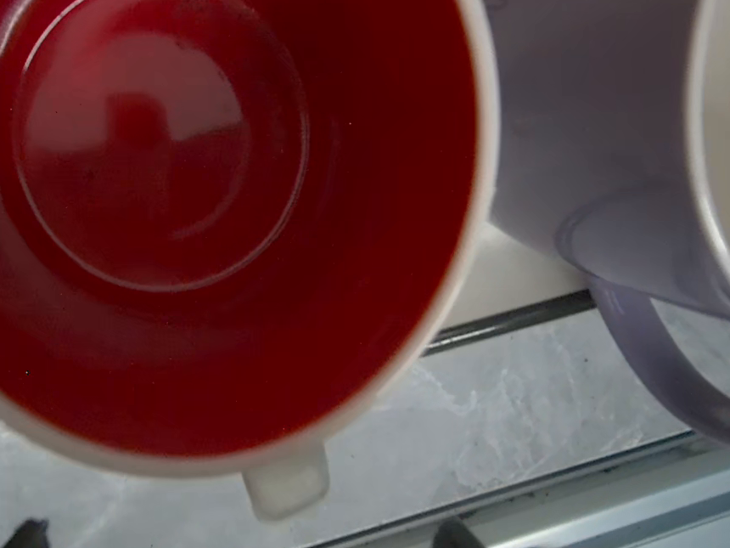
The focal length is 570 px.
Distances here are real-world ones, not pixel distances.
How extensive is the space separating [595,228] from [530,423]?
0.360 ft

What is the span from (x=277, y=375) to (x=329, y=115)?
0.195 ft

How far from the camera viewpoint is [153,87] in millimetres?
131

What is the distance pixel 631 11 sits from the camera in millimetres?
99

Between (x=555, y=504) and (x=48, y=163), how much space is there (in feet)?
0.68

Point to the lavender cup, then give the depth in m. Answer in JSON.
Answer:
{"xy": [595, 86], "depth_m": 0.106}

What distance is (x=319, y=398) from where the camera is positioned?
9.1 centimetres

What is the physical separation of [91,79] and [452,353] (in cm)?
13.5

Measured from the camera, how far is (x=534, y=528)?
232mm

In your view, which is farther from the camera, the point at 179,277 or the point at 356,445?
the point at 356,445

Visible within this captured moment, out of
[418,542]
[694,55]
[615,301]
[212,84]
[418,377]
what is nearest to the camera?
[694,55]

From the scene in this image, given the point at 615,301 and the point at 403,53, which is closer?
the point at 403,53

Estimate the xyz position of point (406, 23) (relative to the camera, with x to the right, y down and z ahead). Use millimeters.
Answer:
(6, -37, 91)

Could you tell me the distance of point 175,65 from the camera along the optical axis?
13.2 cm

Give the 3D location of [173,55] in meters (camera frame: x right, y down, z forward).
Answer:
(-0.047, -0.050, 0.131)

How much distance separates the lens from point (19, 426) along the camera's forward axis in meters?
0.07

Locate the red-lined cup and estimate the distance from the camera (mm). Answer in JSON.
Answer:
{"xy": [171, 128], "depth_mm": 135}

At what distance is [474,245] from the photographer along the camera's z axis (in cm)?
8.9

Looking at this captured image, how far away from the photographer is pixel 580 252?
13.5cm
